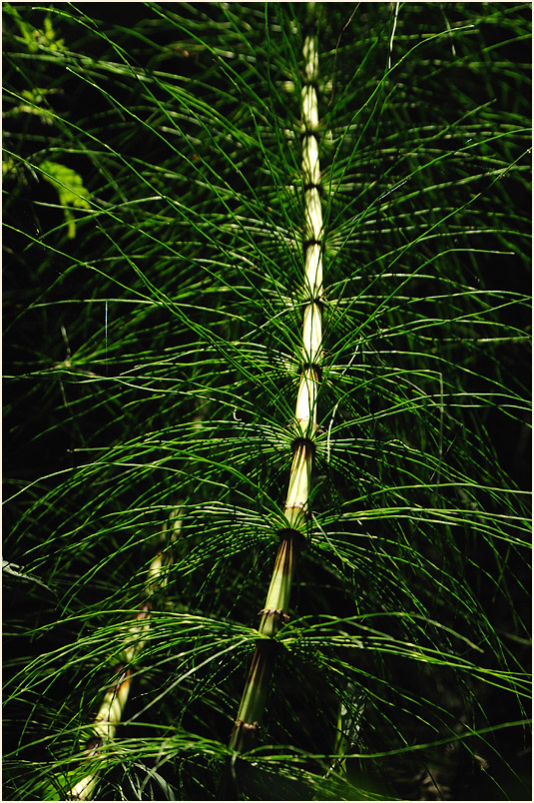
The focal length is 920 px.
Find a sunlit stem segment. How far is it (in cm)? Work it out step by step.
Location: (299, 428)
Edges: (245, 748), (314, 34)
Apparent size = sqrt((314 - 245)**2 + (748 - 34)**2) = 717 px
Real size ~ 45.4 cm
Depth = focal length * real size / apparent size = 920 * 45.4 / 717 = 58.3 cm
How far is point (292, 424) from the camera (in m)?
0.599
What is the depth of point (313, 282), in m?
0.660
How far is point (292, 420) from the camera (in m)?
0.596
